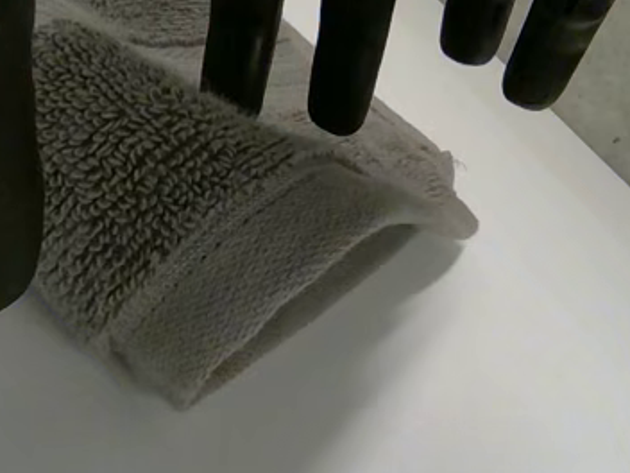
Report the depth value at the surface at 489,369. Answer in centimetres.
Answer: I'd estimate 31.9 cm.
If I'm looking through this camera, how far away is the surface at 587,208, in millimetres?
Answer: Maybe 498 mm.
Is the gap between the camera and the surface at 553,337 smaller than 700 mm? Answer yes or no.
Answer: Yes
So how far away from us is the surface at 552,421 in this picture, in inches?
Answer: Roughly 12.7 in.
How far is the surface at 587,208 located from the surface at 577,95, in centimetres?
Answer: Close to 14.2 cm.
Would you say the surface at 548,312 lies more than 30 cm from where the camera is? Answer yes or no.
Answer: Yes
